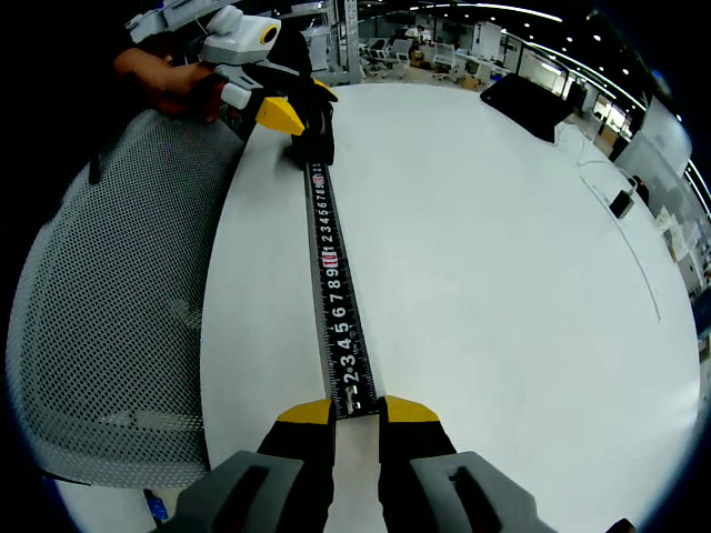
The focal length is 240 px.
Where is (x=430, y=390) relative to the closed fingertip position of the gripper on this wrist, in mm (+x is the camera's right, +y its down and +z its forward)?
(41, 5, 3)

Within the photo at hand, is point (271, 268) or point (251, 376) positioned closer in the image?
point (251, 376)

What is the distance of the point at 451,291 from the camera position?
0.524 feet

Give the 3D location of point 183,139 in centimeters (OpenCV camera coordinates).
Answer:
(-22.6, -18.5, 20.0)

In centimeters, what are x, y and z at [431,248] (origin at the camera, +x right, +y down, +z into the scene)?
(5.8, -2.6, 17.8)

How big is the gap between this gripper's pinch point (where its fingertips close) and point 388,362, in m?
0.02

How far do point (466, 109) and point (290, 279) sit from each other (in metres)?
0.48

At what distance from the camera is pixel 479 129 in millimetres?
295

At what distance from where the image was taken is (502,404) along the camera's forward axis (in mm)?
119

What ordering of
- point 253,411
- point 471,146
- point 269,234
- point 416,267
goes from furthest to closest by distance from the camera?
point 471,146 → point 269,234 → point 416,267 → point 253,411

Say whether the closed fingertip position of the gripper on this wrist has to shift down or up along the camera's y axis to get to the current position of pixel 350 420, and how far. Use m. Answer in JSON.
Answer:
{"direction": "down", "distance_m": 0.020}

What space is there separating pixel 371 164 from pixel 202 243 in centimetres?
20.5

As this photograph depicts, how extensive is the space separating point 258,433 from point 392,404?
92 millimetres

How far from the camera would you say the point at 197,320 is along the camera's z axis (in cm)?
17.5

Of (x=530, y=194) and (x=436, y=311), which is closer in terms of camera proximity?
(x=436, y=311)

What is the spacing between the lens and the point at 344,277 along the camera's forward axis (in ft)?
0.53

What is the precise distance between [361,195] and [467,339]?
153 millimetres

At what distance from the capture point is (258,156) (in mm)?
268

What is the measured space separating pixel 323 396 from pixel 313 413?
0.05 m

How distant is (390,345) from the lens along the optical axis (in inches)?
5.66

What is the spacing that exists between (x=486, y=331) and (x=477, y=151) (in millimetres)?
250

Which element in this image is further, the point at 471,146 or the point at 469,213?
the point at 471,146

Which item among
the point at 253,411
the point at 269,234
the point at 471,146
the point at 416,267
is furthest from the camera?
the point at 471,146

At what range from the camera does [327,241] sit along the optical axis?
17.7 centimetres

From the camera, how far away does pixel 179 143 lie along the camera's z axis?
19.4cm

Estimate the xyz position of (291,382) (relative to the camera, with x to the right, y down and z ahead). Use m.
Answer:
(-0.041, 0.064, 0.134)

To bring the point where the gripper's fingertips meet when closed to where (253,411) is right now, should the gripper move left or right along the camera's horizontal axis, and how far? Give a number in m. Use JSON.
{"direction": "left", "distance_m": 0.071}
